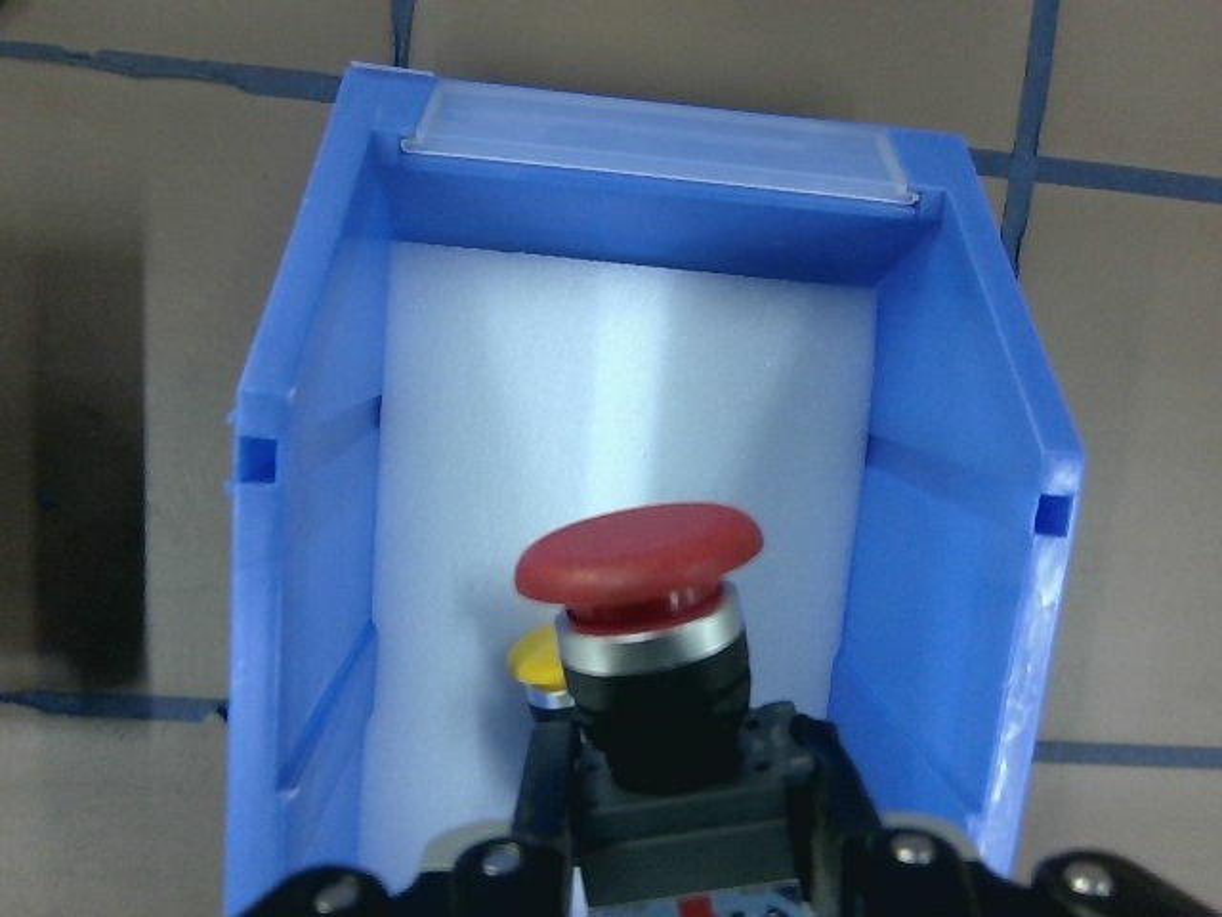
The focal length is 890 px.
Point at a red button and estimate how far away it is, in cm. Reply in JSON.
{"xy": [642, 564], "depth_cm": 14.0}
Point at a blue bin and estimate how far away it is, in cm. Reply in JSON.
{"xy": [430, 161], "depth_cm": 26.3}
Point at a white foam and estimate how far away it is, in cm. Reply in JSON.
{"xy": [562, 390], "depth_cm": 31.5}
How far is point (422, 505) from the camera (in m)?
0.315
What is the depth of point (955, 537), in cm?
25.9
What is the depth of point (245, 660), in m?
0.208
